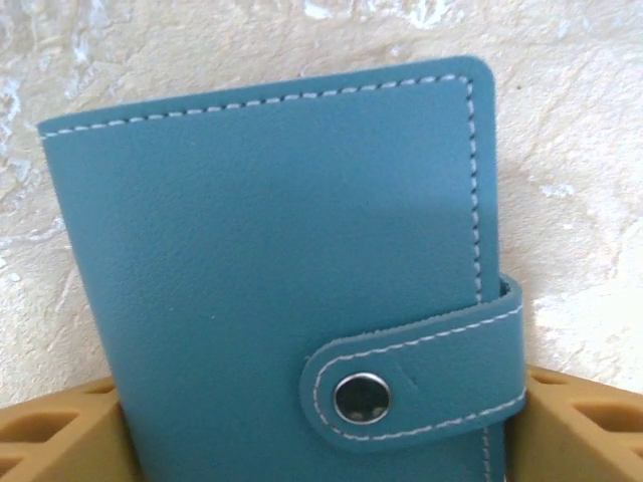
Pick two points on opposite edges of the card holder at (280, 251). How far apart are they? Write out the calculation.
Physical span ≈ 7.0 cm
Edge pixels: (97, 324), (499, 266)
Span in the image = sqrt((499 - 97)^2 + (324 - 266)^2) = 406 px
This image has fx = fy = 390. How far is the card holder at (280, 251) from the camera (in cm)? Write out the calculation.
Distance = focal length * physical span / span in the image = 390 * 7.0 / 406 = 6.7 cm
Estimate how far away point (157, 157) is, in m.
0.060
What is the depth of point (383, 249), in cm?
6.4
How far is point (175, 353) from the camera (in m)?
0.067
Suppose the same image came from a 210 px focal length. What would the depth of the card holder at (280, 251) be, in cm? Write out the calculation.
Distance = focal length * physical span / span in the image = 210 * 7.0 / 406 = 3.6 cm
